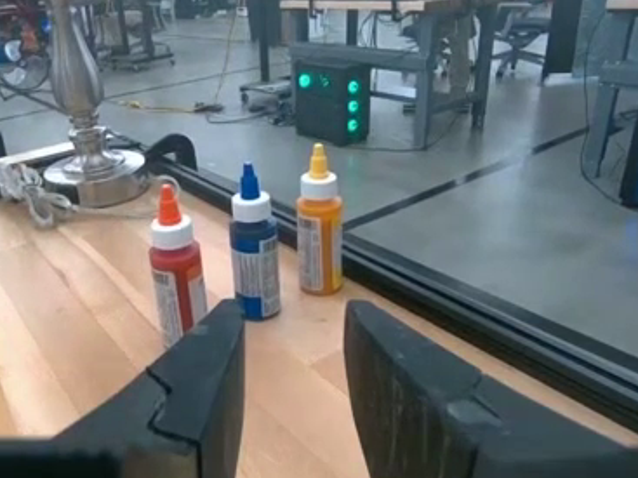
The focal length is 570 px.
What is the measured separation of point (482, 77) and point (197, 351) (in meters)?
4.84

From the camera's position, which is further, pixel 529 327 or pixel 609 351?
pixel 609 351

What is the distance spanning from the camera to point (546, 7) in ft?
16.30

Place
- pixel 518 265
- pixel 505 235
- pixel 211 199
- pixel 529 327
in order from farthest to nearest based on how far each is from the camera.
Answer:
1. pixel 505 235
2. pixel 518 265
3. pixel 211 199
4. pixel 529 327

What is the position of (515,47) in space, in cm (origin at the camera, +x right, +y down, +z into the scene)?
(166.8, -165.3, 516.9)

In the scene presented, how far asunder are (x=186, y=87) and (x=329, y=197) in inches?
193.42

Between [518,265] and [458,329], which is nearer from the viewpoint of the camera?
[458,329]

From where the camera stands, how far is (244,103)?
484.3cm

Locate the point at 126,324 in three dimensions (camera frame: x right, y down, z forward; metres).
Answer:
(-0.151, 0.067, 0.422)

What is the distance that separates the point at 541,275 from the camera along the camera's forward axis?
251.8 centimetres

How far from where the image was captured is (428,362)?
86 millimetres

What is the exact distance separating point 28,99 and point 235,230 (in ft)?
15.25

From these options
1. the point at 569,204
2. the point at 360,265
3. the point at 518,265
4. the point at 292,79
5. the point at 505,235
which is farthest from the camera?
the point at 292,79

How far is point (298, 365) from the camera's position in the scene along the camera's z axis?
38.3 centimetres

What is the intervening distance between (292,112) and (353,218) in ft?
5.36

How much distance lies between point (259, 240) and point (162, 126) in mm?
4298

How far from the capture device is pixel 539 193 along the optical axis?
131.44 inches

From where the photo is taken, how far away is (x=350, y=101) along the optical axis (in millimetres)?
4026

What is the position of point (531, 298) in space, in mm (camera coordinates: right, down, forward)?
(823, 235, 2358)

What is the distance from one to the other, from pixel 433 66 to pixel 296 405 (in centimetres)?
371.3

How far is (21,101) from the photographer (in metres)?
4.24

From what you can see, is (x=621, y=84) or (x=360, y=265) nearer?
(x=360, y=265)

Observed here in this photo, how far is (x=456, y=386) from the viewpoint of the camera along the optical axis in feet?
0.26
